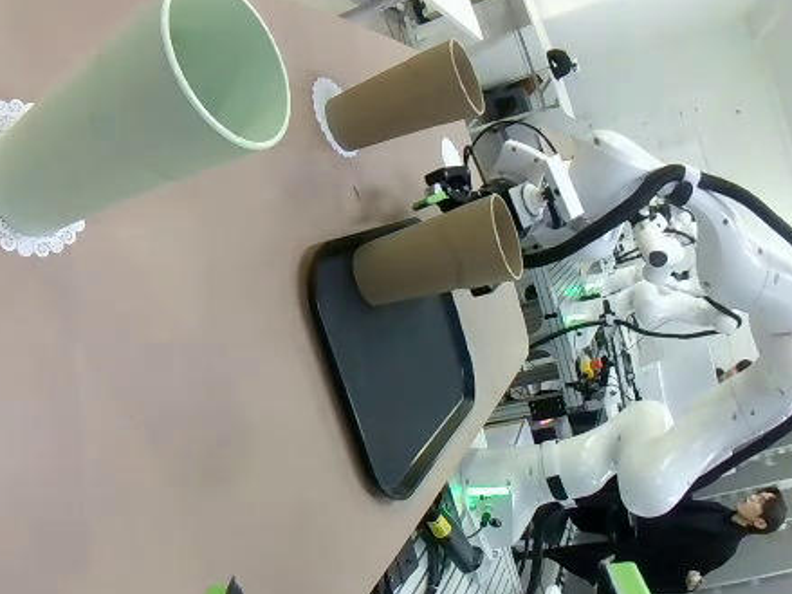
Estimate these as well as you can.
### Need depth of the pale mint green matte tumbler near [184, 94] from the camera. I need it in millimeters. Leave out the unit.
229

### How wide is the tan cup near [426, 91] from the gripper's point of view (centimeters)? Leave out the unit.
7.3

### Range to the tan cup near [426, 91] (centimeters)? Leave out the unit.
61.9

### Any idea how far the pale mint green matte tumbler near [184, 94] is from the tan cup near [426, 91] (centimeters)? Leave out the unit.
43.5

